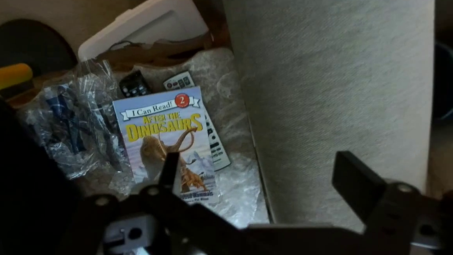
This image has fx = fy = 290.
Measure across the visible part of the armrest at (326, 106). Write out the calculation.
Actual size ≈ 26.1 cm
Edges: (246, 106), (432, 106)
Size in pixels = 432 - 246 = 186 px
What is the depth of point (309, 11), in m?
0.329
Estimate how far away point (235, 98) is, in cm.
51.9
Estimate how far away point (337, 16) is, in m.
0.327
